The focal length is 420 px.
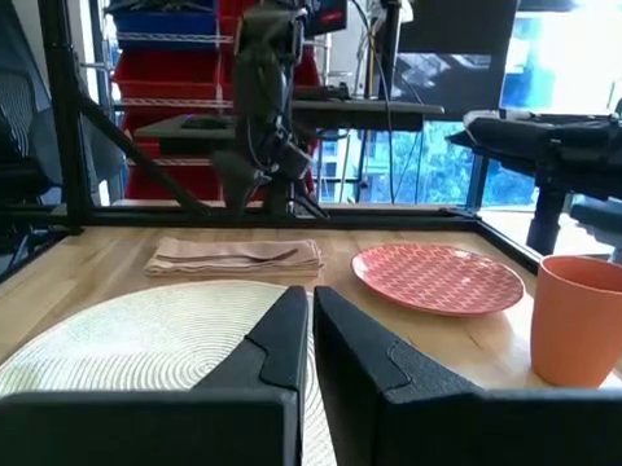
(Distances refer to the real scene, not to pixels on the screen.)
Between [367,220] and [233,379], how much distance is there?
0.748m

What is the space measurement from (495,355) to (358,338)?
400mm

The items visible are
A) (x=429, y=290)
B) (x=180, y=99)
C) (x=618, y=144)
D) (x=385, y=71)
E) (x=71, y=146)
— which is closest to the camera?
(x=429, y=290)

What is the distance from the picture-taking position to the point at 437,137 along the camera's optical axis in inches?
137.54

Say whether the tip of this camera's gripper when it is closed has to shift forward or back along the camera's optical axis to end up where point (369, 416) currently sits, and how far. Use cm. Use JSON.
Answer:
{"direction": "back", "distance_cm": 4.5}

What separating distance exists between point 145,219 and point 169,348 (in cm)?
40.5

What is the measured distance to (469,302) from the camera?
1.682 ft

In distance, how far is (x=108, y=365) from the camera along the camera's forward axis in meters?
0.358

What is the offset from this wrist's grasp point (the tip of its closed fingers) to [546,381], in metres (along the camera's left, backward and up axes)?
(-0.208, -0.283, -0.114)

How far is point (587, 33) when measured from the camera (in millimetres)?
3339

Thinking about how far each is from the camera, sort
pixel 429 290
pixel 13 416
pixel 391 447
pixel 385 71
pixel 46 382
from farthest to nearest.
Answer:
pixel 385 71, pixel 429 290, pixel 46 382, pixel 391 447, pixel 13 416

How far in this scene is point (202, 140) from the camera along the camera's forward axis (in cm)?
98.7

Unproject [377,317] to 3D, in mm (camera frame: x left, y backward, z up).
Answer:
(-73, -478, -95)

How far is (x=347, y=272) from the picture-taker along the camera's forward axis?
591 millimetres

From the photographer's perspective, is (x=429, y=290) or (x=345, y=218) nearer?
(x=429, y=290)

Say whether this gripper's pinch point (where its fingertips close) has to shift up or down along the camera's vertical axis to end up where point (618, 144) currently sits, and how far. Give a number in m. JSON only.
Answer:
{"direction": "up", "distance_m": 0.233}

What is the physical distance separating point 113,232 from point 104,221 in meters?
0.064

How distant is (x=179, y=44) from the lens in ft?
7.252

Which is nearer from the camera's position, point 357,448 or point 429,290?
point 357,448

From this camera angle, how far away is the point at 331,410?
8.6 centimetres

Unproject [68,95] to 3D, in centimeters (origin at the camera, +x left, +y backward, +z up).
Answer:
(40.9, -67.0, 23.3)

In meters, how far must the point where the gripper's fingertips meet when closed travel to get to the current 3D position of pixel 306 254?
0.520

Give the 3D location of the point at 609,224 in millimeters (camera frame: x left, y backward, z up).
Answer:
(-1537, -2298, 43)

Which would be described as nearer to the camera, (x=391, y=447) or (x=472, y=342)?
(x=391, y=447)

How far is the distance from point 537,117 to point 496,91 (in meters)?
2.302

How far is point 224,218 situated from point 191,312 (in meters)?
0.323

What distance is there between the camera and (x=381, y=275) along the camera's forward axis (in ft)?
1.900
